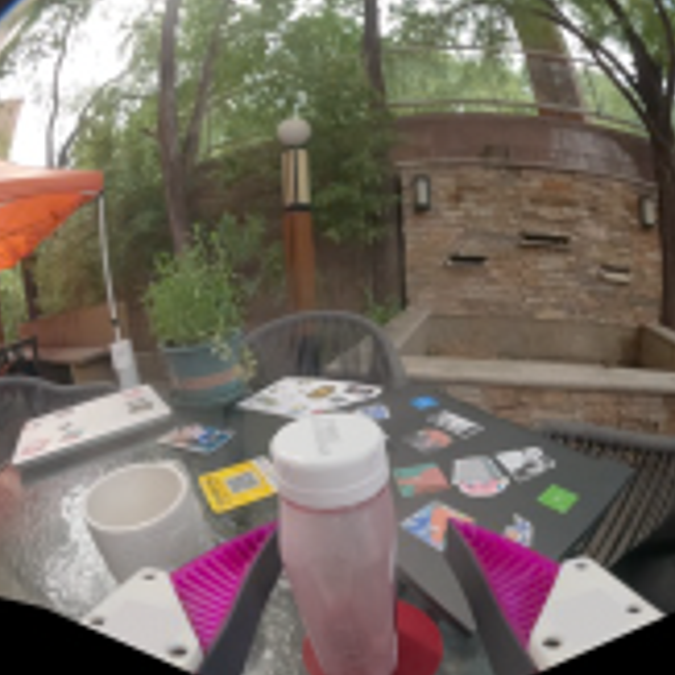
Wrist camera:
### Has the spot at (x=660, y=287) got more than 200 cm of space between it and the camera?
yes

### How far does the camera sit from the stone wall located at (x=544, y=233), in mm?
2719 mm

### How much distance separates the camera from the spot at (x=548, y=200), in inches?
103.7 in

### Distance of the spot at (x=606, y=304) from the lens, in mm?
2633 mm

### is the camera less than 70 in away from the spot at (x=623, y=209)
no

